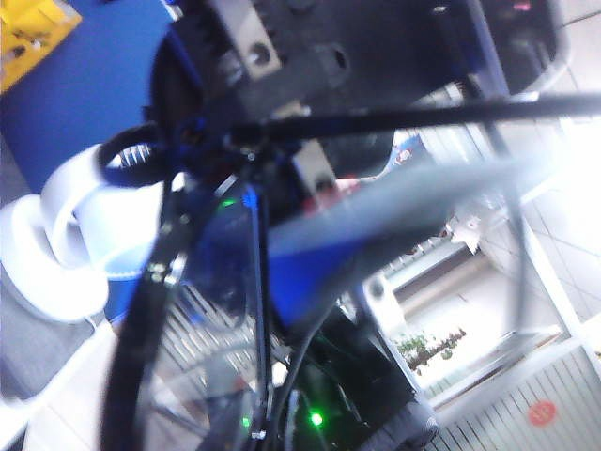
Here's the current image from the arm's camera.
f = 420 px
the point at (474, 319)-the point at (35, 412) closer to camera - the point at (35, 412)
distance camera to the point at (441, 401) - 2.14 m
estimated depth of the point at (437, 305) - 3.12 m
